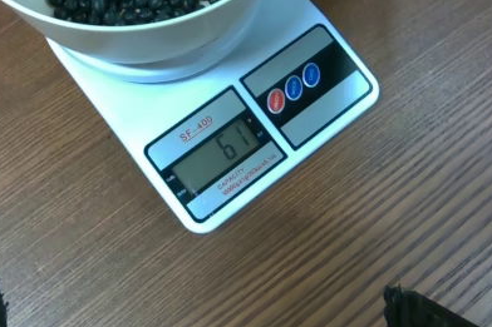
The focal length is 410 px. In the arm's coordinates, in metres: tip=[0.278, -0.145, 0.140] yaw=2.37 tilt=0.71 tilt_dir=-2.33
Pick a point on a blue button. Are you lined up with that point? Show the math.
Blue button: pixel (310, 70)
Spot straight below the gripper: (206, 285)
Error right in the image ≈ 0.065 m
Error up in the image ≈ 0.130 m
Image right, in the arm's axes = (cos(yaw), sin(yaw)) = (cos(2.37), sin(2.37)) = (-0.717, 0.697)
Image up, in the arm's axes = (-sin(yaw), cos(yaw)) = (-0.697, -0.717)
Move = error right * image right + error up * image up = 0.065 * (-0.717, 0.697) + 0.130 * (-0.697, -0.717) = (-0.137, -0.048) m
New position = tip + move = (0.278, -0.145) + (-0.137, -0.048) = (0.141, -0.193) m
Distance to move = sqrt((-0.137)^2 + (-0.048)^2) = 0.145 m
Lined up (within 0.02 m)? 0.145 >= 0.02, so no
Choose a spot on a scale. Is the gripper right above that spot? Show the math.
Scale: pixel (221, 114)
Spot straight below the gripper: (206, 285)
Error right in the image ≈ 0.009 m
Error up in the image ≈ 0.100 m
Image right, in the arm's axes = (cos(yaw), sin(yaw)) = (cos(2.37), sin(2.37)) = (-0.717, 0.697)
Image up, in the arm's axes = (-sin(yaw), cos(yaw)) = (-0.697, -0.717)
Move = error right * image right + error up * image up = 0.009 * (-0.717, 0.697) + 0.100 * (-0.697, -0.717) = (-0.076, -0.065) m
New position = tip + move = (0.278, -0.145) + (-0.076, -0.065) = (0.202, -0.210) m
Distance to move = sqrt((-0.076)^2 + (-0.065)^2) = 0.100 m
Lined up (within 0.02 m)? 0.100 >= 0.02, so no
